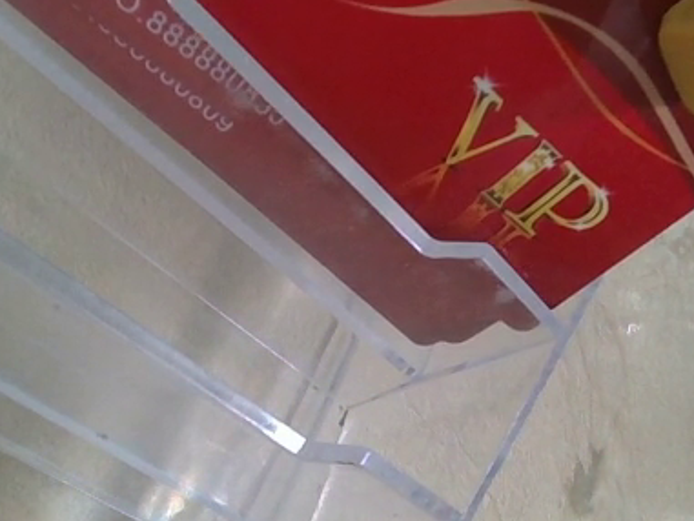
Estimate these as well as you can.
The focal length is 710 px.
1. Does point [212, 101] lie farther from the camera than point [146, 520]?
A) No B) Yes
A) No
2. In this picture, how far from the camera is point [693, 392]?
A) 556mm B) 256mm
B) 256mm
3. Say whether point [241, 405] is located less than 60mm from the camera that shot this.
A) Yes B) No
B) No
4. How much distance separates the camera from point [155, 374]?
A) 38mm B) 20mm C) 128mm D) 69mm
C) 128mm
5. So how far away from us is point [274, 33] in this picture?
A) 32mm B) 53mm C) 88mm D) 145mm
C) 88mm
